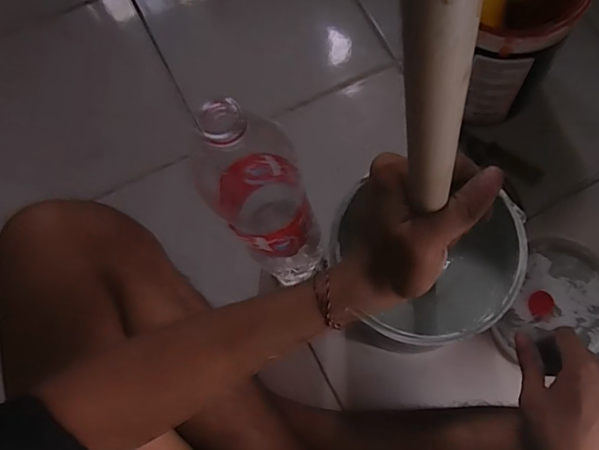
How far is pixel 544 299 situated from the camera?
0.535m

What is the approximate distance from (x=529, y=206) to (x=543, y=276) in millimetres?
96

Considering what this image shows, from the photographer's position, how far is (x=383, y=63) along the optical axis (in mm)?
698

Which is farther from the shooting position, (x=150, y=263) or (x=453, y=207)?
(x=150, y=263)

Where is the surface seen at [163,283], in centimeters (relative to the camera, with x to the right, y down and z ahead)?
(-12.6, 5.9, 47.1)

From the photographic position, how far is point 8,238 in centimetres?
43.4

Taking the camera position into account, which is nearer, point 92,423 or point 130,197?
point 92,423

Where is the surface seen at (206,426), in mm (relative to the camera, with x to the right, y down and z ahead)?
(-84, 188, 432)

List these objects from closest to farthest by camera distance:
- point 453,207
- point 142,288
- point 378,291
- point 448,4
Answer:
point 448,4 → point 453,207 → point 378,291 → point 142,288

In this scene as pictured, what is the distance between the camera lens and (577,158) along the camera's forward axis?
593 millimetres

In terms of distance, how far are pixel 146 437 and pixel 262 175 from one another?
0.265 meters

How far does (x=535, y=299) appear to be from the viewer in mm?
538

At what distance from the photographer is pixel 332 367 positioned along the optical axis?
55.7cm

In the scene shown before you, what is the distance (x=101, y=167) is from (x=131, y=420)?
542 mm

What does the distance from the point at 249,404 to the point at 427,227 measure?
0.295 meters

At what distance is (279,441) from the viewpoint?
0.455 meters

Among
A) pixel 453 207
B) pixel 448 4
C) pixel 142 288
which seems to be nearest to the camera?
pixel 448 4

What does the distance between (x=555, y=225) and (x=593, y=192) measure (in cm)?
8.4

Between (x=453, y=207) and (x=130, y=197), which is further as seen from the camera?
(x=130, y=197)

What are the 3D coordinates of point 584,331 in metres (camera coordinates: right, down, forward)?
(0.358, 0.133, 0.520)

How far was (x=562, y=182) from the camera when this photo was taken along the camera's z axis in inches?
23.26

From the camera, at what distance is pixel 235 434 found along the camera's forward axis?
17.38 inches

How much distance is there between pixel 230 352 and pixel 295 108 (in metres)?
0.470
